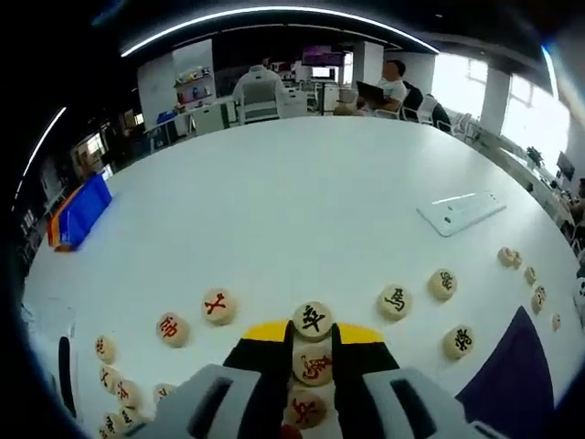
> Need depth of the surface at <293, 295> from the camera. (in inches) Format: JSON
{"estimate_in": 5.6}
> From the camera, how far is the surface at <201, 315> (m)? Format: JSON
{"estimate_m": 0.127}
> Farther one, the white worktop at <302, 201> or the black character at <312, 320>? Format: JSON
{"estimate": "white worktop"}
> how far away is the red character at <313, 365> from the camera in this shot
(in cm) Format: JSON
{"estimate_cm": 9.7}
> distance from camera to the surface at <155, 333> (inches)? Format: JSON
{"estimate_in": 4.3}
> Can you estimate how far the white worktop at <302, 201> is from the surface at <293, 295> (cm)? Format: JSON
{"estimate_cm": 12.0}
